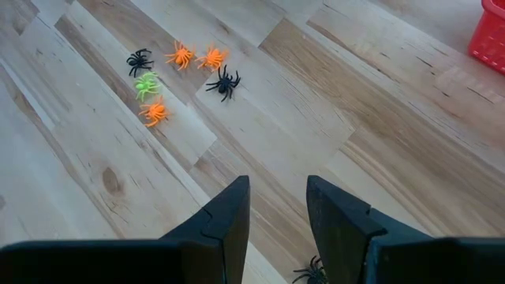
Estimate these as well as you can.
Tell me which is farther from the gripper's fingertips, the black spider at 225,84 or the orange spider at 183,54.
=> orange spider
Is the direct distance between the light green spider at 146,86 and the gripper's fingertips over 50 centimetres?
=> no
